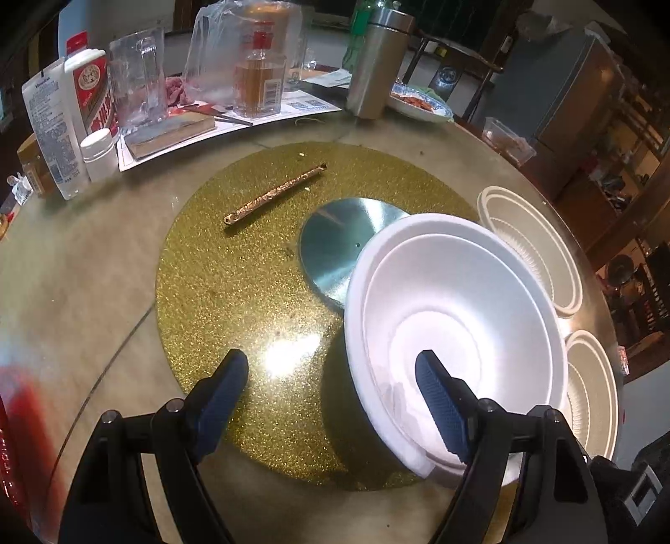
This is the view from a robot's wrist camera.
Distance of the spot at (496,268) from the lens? 149 millimeters.
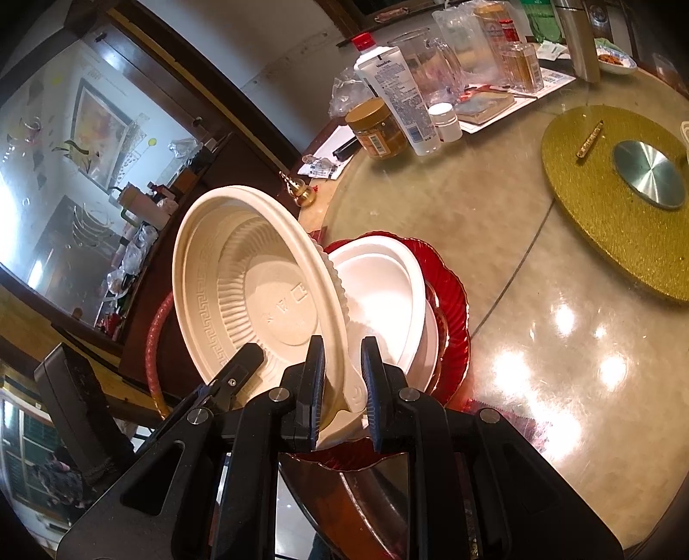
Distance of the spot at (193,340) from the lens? 169 millimeters.
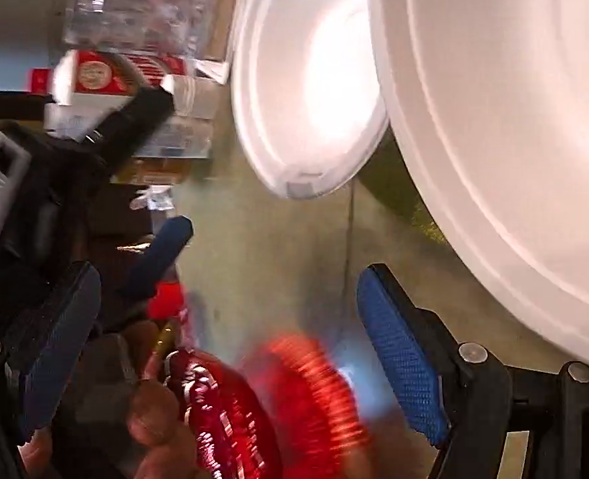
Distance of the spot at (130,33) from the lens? 350 millimeters.
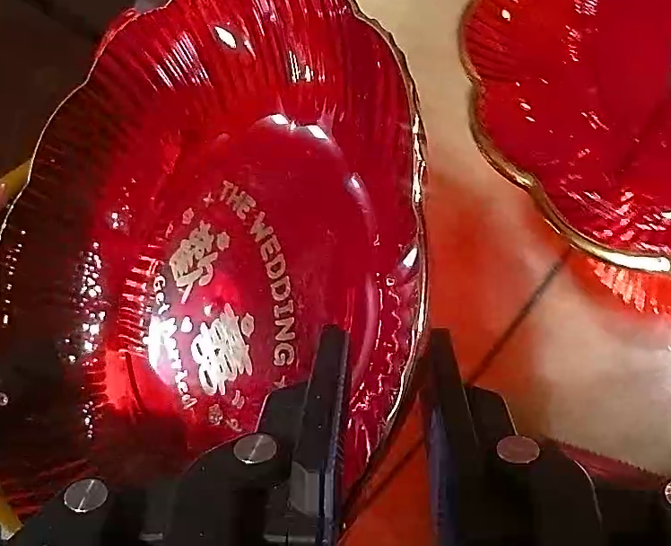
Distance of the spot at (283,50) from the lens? 163 millimeters.
